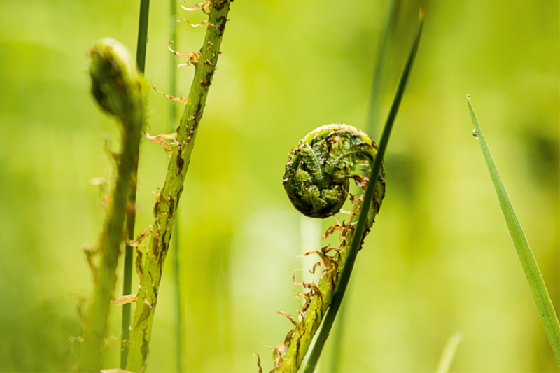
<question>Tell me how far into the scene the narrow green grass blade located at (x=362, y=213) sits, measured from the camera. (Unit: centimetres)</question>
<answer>14.1 centimeters</answer>
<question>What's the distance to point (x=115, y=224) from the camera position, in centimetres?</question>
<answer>11.0 centimeters</answer>
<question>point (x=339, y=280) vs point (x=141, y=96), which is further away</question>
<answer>point (x=339, y=280)</answer>
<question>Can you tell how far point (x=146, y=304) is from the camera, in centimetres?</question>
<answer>13.3 centimeters</answer>
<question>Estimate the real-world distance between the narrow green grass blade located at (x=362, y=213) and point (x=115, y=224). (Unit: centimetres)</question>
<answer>7.0 centimeters</answer>
